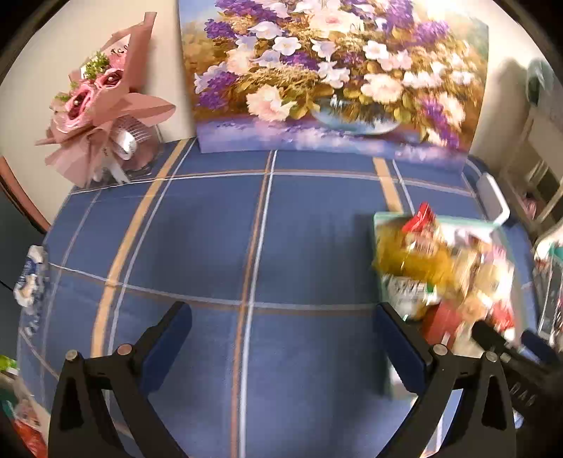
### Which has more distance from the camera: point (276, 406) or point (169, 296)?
Point (169, 296).

